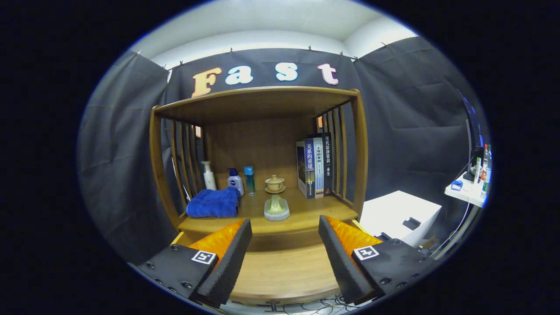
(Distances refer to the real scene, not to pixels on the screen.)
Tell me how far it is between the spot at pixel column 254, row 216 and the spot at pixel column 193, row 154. Close to 37.2cm.
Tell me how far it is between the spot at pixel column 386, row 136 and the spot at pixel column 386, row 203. Close to 73.4cm.
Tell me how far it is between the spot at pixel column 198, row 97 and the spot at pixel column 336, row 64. Close to 147.8cm.
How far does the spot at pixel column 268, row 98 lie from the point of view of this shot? Its depth is about 34.8cm.
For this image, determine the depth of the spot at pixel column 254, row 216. About 41.5cm from the camera.
